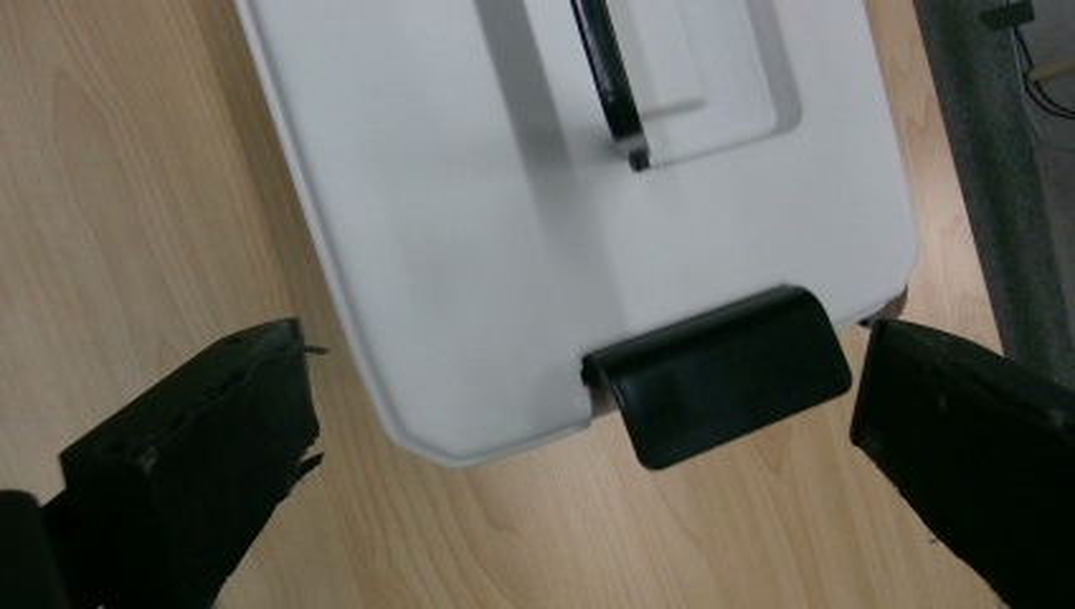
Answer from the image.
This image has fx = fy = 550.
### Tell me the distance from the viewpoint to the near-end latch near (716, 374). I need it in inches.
6 inches

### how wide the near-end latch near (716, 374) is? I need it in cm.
3 centimeters

